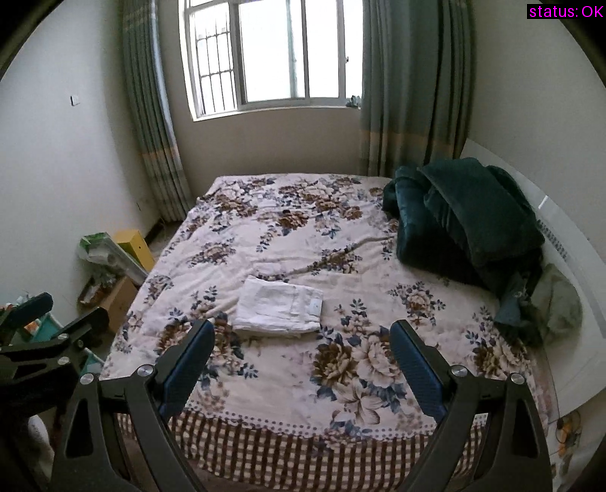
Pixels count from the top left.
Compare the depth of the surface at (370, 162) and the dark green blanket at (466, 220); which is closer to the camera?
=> The dark green blanket at (466, 220)
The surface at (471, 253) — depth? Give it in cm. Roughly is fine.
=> Around 72 cm
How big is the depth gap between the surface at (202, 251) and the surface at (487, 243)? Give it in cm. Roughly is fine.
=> Around 36 cm
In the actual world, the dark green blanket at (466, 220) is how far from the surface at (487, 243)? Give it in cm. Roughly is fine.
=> Around 13 cm
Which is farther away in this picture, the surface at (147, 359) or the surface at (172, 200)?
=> The surface at (172, 200)
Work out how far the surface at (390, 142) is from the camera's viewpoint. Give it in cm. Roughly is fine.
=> Around 145 cm
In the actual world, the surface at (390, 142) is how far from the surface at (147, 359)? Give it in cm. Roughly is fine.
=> Around 184 cm
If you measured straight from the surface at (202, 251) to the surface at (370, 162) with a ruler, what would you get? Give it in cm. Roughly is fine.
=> Around 127 cm
